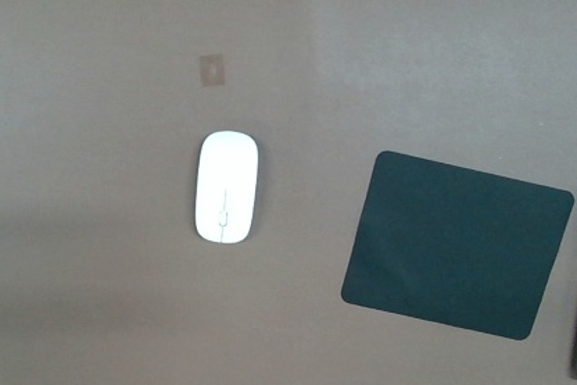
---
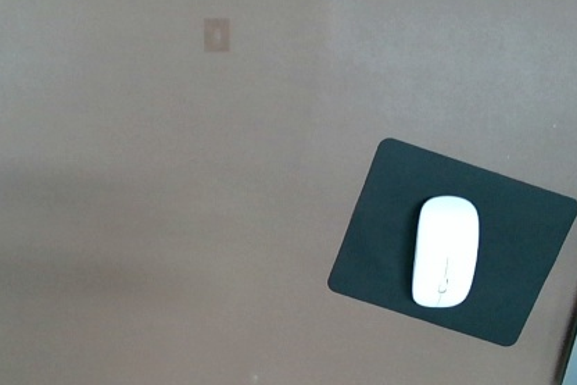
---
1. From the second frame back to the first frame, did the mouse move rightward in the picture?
no
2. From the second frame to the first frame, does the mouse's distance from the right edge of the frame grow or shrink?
grow
